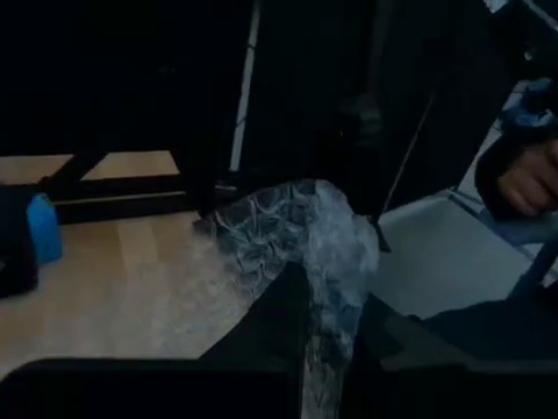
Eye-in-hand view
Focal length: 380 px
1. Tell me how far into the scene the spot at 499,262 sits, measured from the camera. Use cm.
around 195.0 centimeters
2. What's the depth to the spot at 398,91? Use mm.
around 1526 millimeters
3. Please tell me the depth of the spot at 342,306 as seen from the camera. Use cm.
around 7.6 centimeters
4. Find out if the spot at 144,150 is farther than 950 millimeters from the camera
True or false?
false
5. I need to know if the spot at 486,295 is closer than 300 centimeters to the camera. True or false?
true
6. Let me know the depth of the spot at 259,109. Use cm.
around 118.0 centimeters
